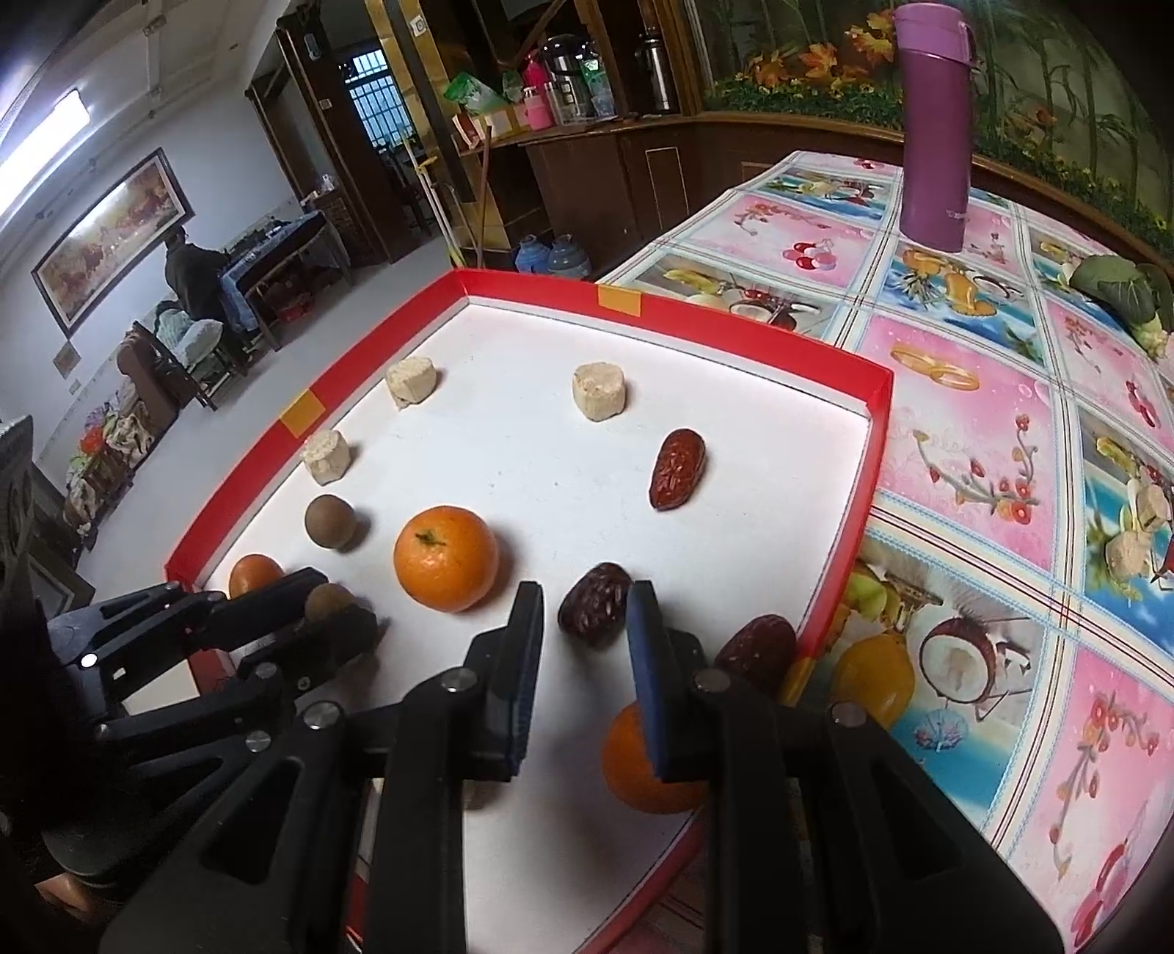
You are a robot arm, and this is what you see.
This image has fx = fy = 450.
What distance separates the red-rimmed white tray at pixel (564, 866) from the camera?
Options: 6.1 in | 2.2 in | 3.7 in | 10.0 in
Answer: 3.7 in
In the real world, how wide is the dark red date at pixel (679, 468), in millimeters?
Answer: 16 mm
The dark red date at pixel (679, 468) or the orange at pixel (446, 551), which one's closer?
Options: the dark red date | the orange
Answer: the orange
